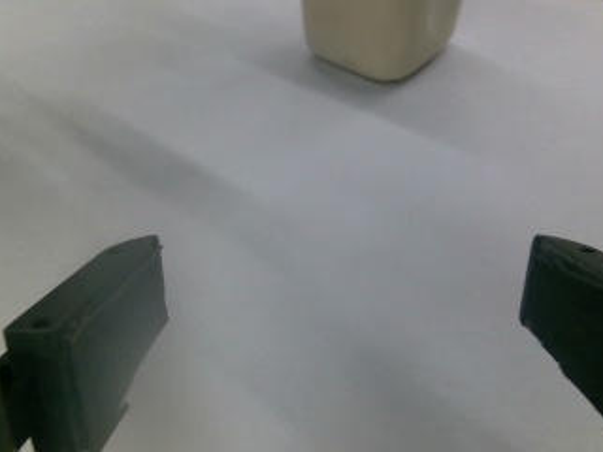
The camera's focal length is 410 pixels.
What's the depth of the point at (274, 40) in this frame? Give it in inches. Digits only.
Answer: 11.6
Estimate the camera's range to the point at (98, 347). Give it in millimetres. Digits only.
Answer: 67
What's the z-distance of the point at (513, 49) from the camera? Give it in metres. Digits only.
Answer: 0.268
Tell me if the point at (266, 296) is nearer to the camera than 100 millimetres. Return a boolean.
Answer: False
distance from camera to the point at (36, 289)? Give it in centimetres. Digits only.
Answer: 18.0
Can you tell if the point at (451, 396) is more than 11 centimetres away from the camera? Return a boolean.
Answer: True
